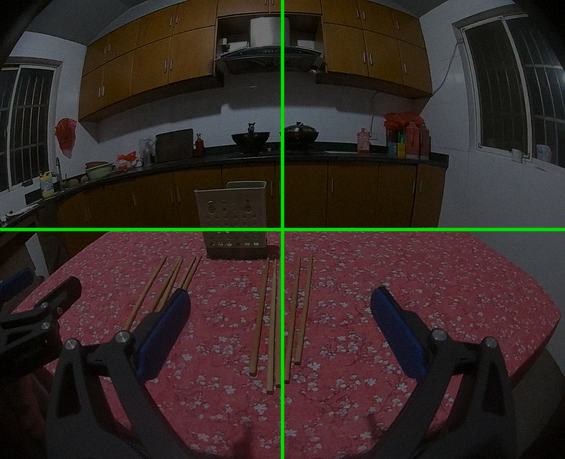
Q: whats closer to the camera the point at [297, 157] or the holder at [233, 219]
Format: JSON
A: {"estimate": "holder at [233, 219]"}
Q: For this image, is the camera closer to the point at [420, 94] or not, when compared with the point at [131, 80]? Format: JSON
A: {"estimate": false}
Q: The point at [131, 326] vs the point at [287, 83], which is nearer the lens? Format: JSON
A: {"estimate": "point at [131, 326]"}
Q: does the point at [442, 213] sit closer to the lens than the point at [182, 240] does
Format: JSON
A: {"estimate": false}
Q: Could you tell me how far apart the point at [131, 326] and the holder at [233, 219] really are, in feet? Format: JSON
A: {"estimate_ft": 0.9}
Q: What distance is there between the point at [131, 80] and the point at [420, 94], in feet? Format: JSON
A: {"estimate_ft": 9.2}
